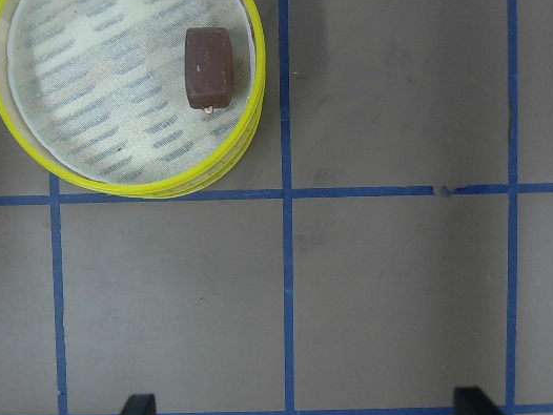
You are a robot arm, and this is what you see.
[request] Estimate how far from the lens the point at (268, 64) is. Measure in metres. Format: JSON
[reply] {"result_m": 0.505}
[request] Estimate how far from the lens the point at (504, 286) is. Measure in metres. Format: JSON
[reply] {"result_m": 0.518}
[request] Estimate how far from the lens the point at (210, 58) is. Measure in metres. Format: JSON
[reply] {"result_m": 0.392}
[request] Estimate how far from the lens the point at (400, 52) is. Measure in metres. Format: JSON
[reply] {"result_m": 0.507}
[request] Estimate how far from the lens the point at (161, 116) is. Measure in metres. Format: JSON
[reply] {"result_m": 0.420}
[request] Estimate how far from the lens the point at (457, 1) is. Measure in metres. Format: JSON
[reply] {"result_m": 0.506}
